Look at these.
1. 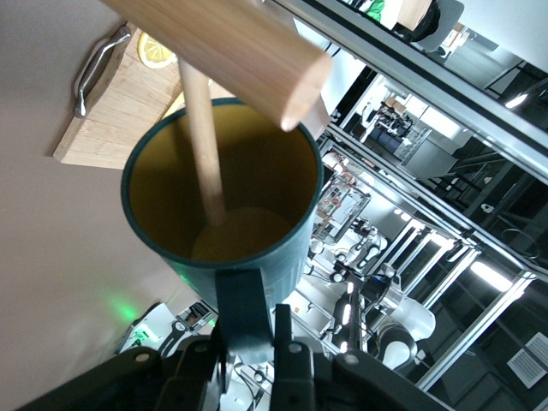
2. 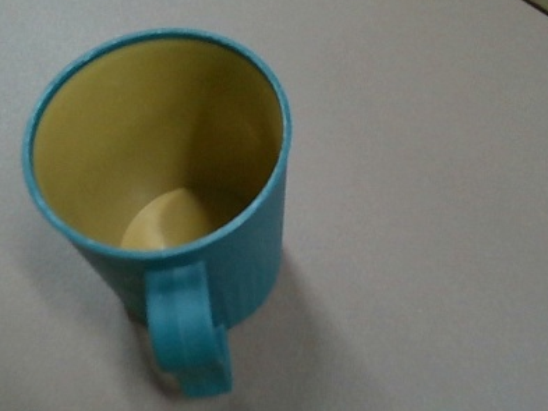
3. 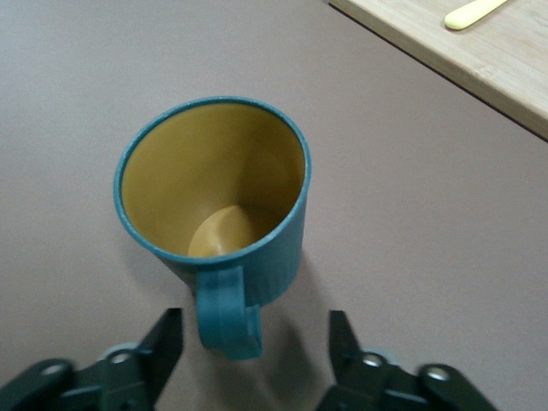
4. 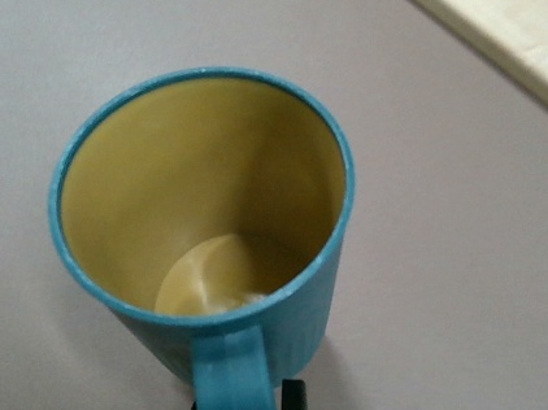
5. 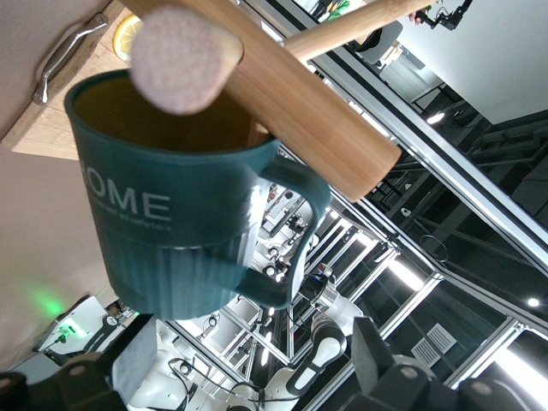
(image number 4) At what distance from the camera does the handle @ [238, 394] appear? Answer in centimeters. 11.4 centimeters
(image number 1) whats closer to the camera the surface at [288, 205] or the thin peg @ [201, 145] the thin peg @ [201, 145]
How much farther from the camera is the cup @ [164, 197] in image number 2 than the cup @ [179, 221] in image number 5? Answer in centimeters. 13.9 centimeters
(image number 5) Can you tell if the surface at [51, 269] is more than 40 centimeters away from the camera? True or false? true
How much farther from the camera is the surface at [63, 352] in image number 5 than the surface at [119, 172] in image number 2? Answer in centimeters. 84.4 centimeters
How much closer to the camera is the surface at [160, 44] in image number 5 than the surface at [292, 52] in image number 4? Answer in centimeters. 24.4 centimeters
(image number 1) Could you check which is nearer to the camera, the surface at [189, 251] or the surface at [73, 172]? the surface at [189, 251]
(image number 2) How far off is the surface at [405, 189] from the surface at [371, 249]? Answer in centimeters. 3.6 centimeters
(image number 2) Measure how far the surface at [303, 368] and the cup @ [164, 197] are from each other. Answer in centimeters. 10.4 centimeters
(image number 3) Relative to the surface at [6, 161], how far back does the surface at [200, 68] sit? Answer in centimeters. 4.7 centimeters
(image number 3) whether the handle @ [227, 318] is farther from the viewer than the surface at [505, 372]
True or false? false
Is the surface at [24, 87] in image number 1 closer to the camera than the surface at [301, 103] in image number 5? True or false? false
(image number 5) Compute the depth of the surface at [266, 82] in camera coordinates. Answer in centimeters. 10.4 centimeters
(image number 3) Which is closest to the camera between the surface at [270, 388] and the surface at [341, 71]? the surface at [270, 388]
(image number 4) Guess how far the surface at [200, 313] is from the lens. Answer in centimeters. 21.1 centimeters
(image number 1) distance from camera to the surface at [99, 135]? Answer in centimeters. 42.5 centimeters
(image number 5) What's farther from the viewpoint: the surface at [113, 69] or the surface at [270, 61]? the surface at [113, 69]
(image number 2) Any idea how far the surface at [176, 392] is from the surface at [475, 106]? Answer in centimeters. 20.4 centimeters
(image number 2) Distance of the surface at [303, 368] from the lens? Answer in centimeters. 22.2 centimeters
